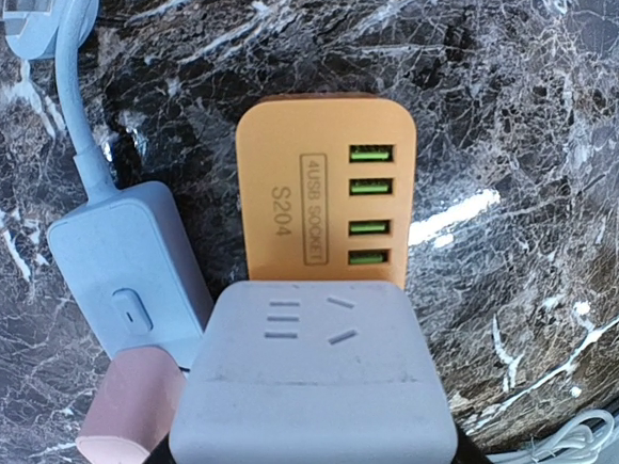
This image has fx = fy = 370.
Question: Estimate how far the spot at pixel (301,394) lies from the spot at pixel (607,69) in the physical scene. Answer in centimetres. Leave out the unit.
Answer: 18.3

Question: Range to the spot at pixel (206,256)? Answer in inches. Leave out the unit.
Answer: 5.5

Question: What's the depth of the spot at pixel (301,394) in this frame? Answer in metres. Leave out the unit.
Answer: 0.065

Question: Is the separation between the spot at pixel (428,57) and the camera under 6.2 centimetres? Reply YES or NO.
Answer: NO

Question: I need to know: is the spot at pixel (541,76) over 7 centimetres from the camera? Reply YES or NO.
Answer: YES

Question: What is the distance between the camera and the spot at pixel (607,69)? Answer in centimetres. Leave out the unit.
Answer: 11.9

